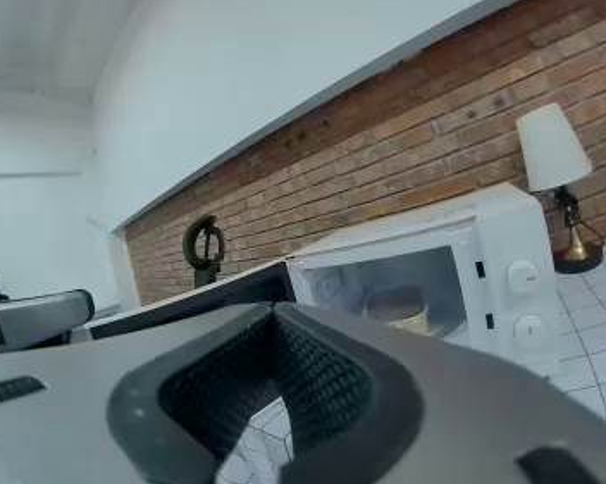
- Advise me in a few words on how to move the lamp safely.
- Unplug it, then lift by the base
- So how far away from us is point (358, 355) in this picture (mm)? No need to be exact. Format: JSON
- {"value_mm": 78}
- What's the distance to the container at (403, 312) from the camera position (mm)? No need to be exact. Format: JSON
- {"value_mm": 473}
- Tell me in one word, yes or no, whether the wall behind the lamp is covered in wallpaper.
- No
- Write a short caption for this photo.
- Gripper facing an open microwave
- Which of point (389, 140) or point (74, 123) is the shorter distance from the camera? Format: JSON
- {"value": "point (389, 140)"}
